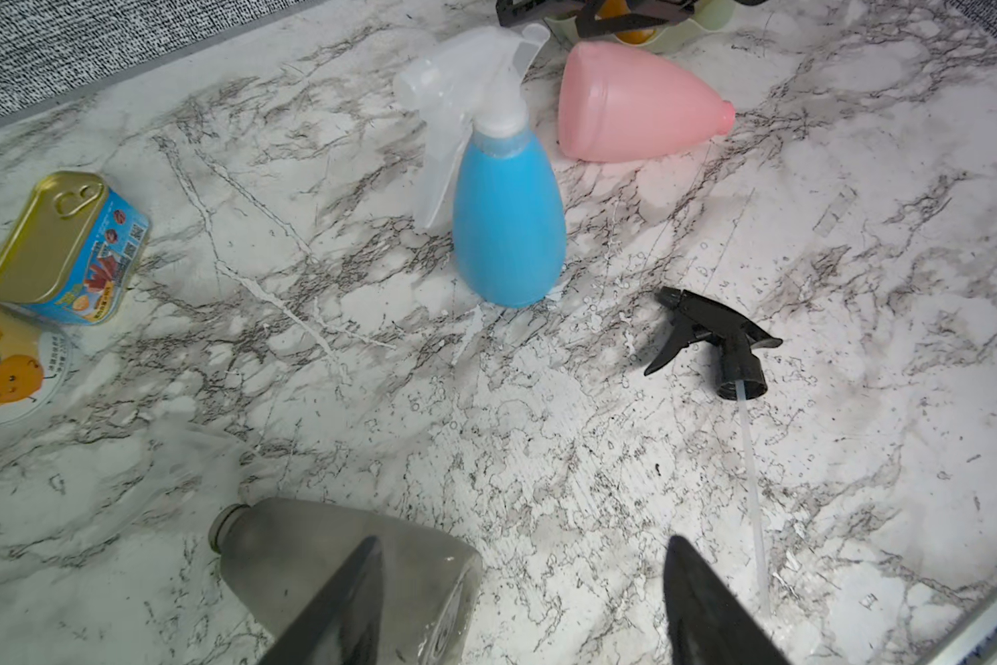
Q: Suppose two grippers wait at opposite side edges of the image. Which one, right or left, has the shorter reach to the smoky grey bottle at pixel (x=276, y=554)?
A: Left.
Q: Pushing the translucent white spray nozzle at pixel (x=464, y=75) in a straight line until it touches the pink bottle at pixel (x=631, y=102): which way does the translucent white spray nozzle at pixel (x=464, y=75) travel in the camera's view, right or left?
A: Right.
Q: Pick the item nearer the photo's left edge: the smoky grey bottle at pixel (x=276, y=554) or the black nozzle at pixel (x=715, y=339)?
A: The smoky grey bottle.
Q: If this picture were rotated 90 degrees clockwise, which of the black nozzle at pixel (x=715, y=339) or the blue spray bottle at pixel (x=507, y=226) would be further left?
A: The black nozzle.
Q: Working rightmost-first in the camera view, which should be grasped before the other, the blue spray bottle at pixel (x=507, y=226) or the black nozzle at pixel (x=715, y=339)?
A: The black nozzle.
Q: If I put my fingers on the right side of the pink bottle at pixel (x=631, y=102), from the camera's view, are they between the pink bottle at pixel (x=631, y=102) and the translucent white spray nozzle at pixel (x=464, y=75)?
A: No.
